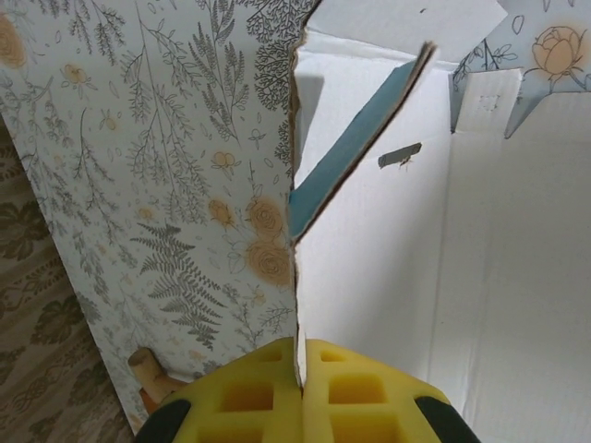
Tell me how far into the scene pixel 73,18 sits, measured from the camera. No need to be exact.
239 mm
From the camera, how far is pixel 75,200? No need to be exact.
344 mm
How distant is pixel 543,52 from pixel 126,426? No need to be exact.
792 mm
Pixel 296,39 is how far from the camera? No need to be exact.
190 mm
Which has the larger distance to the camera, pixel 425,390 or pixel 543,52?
pixel 543,52
